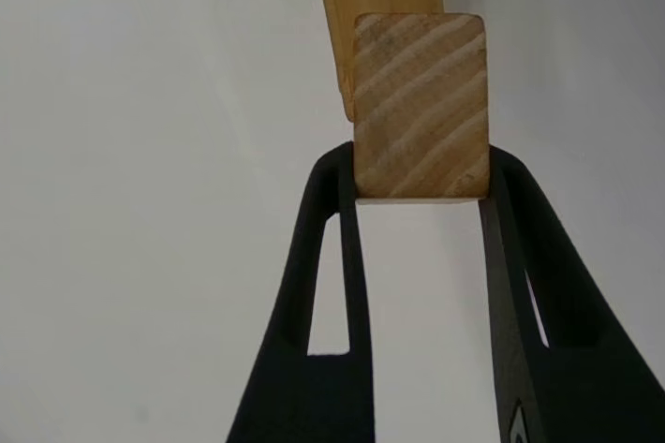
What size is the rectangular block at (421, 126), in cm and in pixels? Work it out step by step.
True size ≈ 3.2 cm
Endpoints: (421, 14), (421, 198)
Size in pixels = 198 − 14 = 184 px
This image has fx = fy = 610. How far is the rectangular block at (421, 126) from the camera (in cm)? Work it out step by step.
Depth = focal length × true size / size in pixels = 610 × 3.2 / 184 = 10.6 cm
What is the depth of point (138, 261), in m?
0.288
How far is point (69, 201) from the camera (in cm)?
27.3
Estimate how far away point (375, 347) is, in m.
0.293
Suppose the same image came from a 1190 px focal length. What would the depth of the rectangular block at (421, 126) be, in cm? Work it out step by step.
Depth = focal length × true size / size in pixels = 1190 × 3.2 / 184 = 20.7 cm
